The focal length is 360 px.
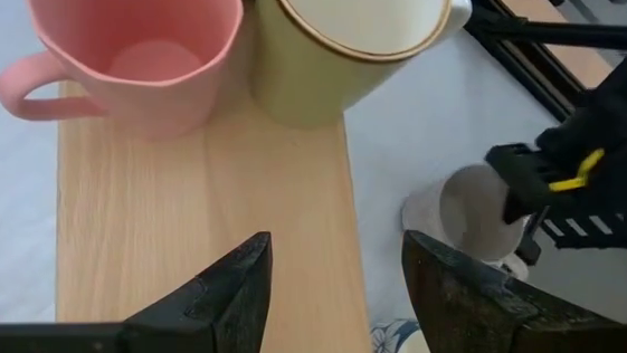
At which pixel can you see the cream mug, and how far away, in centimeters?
(348,38), 16.5 centimeters

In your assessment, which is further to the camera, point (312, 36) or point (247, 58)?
point (247, 58)

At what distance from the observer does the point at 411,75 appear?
0.506 metres

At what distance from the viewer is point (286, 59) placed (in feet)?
0.620

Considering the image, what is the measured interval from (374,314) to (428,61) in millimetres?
351

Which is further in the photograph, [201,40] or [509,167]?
[509,167]

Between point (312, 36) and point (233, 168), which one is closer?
point (312, 36)

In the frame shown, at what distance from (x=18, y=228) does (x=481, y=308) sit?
40.6 cm

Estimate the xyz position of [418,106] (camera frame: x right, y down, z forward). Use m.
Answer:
(0.143, -0.095, 0.499)

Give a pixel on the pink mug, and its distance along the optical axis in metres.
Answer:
(135, 49), 0.233 metres

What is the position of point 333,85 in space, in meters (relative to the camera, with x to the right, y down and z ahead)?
(0.010, -0.048, 0.193)

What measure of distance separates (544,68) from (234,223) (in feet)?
1.809

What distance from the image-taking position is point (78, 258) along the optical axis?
0.212m

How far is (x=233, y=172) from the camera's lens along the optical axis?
0.253 metres

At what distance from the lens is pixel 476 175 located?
1.289 ft

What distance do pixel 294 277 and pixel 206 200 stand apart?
8.1cm

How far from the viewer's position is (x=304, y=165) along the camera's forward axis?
0.269 metres

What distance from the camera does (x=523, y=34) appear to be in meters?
0.482

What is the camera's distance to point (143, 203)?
0.231 meters
